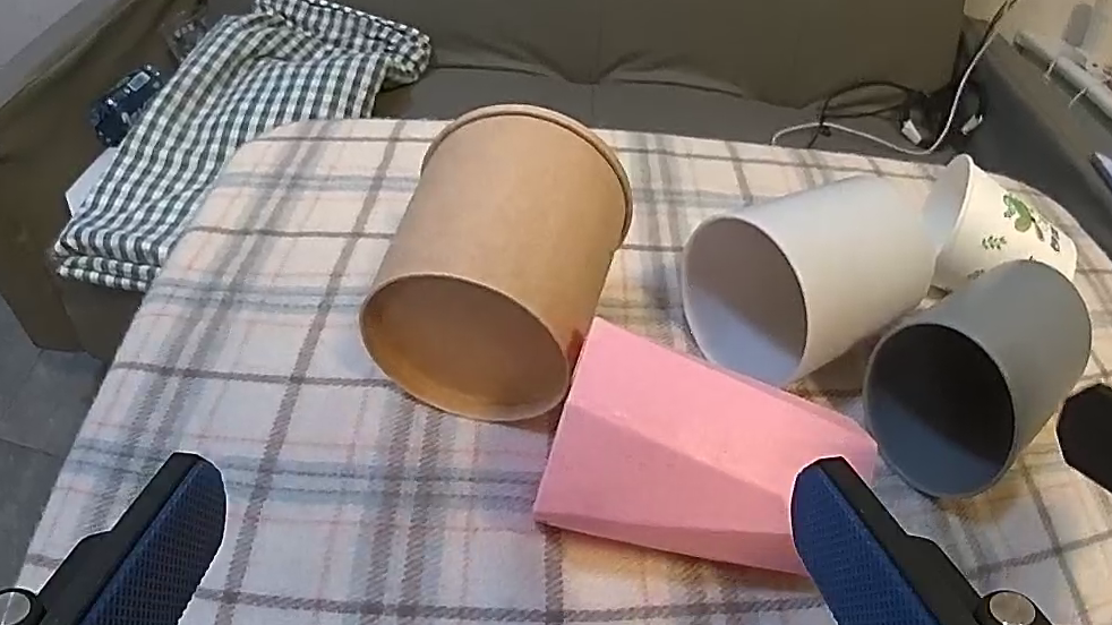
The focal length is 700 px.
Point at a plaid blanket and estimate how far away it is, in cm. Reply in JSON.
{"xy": [301, 74], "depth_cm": 76.6}
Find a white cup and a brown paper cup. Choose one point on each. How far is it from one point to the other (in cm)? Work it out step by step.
White cup: pixel (829, 268), depth: about 23.1 cm
Brown paper cup: pixel (484, 299), depth: about 21.3 cm
Difference across the image: about 12.3 cm
Depth difference = 23.1 - 21.3 = 1.8 cm
Total distance = sqrt(difference across the image^2 + depth difference^2) = sqrt(12.3^2 + 1.8^2) = 12.4 cm
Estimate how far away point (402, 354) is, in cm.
24.4
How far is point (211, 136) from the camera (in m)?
0.712
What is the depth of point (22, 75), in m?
0.632
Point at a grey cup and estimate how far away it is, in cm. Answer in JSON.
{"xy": [961, 381], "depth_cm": 25.2}
